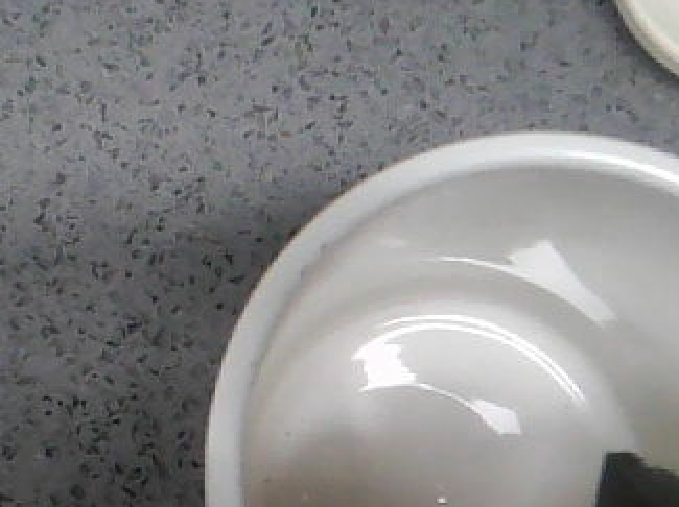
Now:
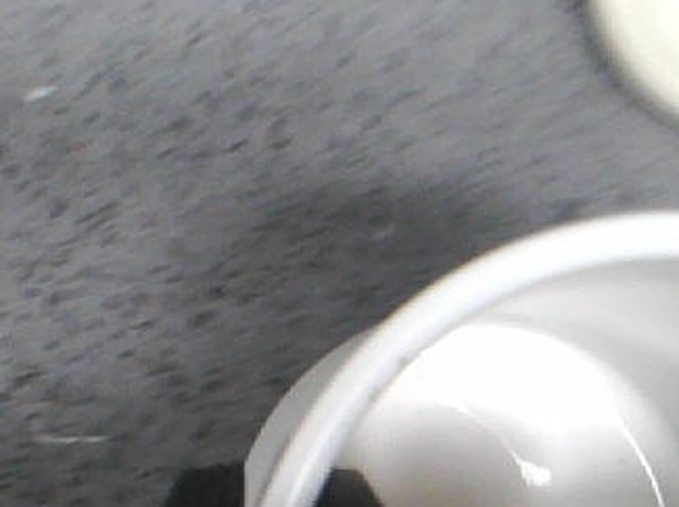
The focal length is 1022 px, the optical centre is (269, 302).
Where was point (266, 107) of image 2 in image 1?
[332, 93]
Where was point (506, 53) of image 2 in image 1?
[542, 41]
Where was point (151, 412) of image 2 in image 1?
hidden
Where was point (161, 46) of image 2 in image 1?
[239, 48]
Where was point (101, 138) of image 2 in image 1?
[189, 126]
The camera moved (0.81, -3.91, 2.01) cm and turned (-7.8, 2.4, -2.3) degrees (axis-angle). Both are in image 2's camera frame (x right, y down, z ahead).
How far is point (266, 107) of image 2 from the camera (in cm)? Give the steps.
Same point in image 1: (332, 93)
Lens distortion: small
Without the rotation = (332, 93) rotated by (7.8, -2.4, 2.3) degrees = (302, -54)
Shift in y = -54 - 107 = -161 px
Pixels from centre = -54 - 302 = -356 px
Depth = (focal length · move down - pixels from centre · move ahead) / shift = (1022 · (-3.91) - (-356) · 2.01) / (-161) = (-3996.02 - (-715.56)) / (-161) = -3280.46 / (-161) = 20.4 cm
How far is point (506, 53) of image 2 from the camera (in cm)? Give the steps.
Same point in image 1: (542, 41)
Lens distortion: small
Without the rotation = (542, 41) rotated by (7.8, -2.4, 2.3) degrees = (521, -99)
Shift in y = -99 - 53 = -152 px
Pixels from centre = -99 - 302 = -401 px
Depth = (focal length · move down - pixels from centre · move ahead) / shift = (1022 · (-3.91) - (-401) · 2.01) / (-152) = (-3996.02 - (-806.01)) / (-152) = -3190.01 / (-152) = 21.0 cm
